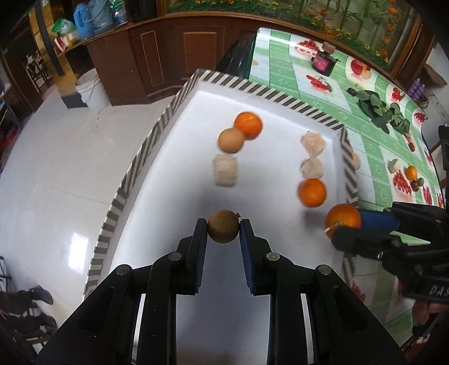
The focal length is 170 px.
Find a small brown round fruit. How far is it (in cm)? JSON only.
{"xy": [224, 231], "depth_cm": 11.2}
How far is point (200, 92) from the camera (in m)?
0.222
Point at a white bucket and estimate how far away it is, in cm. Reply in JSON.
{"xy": [91, 90], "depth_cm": 102.4}
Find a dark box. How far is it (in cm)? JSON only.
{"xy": [323, 62], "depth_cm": 30.1}
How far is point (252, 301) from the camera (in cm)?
13.1
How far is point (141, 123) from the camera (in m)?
1.185
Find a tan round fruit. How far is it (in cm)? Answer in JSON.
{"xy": [231, 140], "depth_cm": 17.1}
